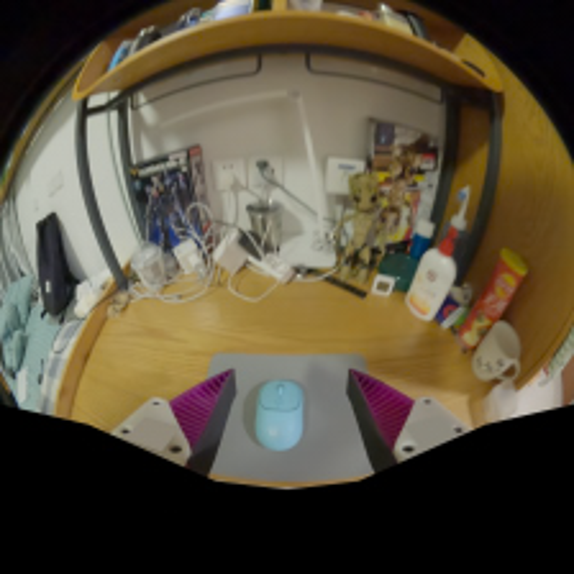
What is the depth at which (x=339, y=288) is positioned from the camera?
0.489 m

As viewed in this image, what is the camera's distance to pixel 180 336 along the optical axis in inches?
15.58

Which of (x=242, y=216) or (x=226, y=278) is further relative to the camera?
(x=242, y=216)

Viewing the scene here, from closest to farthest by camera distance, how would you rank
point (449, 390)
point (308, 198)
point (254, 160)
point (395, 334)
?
point (449, 390) < point (395, 334) < point (254, 160) < point (308, 198)

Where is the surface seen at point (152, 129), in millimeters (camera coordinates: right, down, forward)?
(-368, -428, 404)

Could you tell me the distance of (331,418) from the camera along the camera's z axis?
0.279 metres

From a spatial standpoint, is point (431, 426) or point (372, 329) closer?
point (431, 426)

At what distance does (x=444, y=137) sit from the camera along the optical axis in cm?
38.1

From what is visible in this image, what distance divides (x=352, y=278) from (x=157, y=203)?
1.715 ft

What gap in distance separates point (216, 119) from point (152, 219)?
0.311 m

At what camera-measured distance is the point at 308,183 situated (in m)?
0.529

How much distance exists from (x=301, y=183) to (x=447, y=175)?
1.363ft

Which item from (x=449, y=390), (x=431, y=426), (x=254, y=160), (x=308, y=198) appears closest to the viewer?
(x=431, y=426)

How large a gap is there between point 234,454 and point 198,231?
503mm

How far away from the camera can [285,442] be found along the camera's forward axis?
0.774 ft

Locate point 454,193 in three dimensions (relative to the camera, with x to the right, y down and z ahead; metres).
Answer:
(0.460, -0.255, 0.442)

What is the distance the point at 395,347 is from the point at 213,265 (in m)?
0.457

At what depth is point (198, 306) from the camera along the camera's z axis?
45.7cm

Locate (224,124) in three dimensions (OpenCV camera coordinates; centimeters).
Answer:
(-15.4, -39.5, 42.3)

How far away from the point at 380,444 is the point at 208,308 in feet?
1.421

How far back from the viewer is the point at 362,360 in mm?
353

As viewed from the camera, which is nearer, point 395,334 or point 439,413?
point 439,413

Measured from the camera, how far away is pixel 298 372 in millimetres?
341
